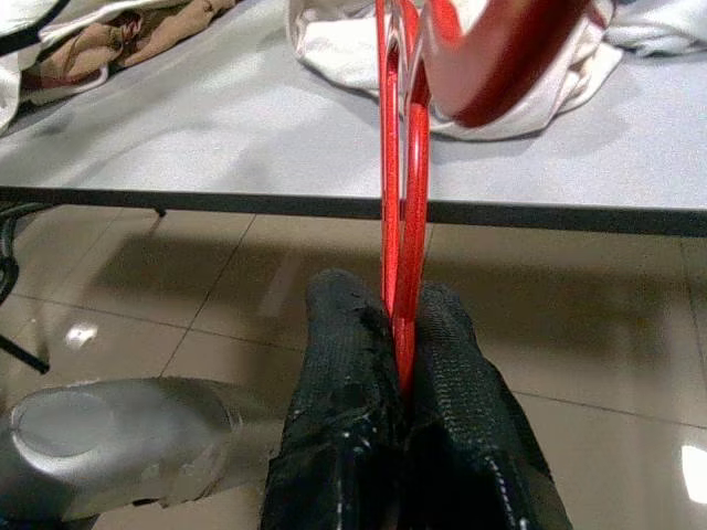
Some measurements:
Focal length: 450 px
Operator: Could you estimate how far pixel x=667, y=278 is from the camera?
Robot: roughly 90.7 centimetres
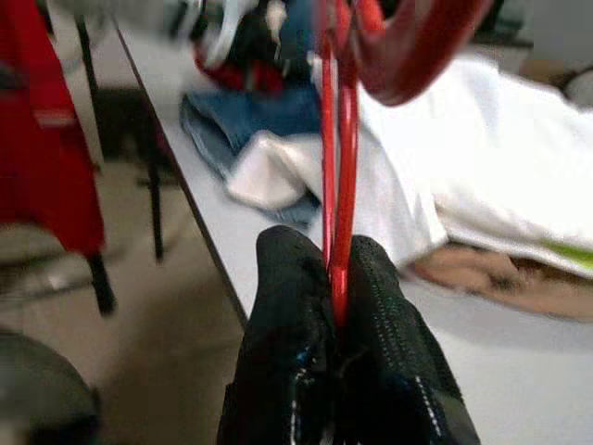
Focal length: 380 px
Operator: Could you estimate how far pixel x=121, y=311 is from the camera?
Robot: roughly 95.7 centimetres
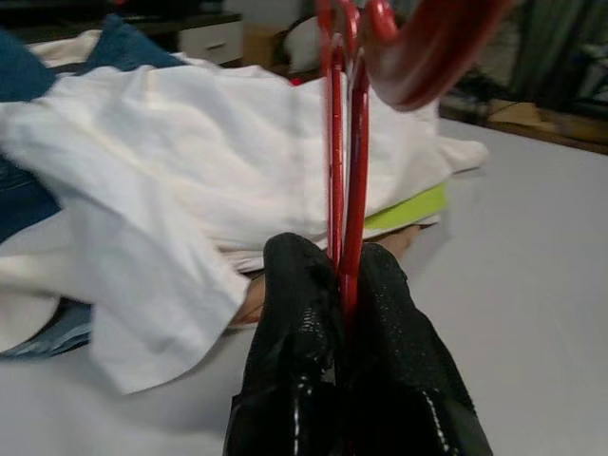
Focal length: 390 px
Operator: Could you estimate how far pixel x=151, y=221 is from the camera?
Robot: roughly 20.4 centimetres
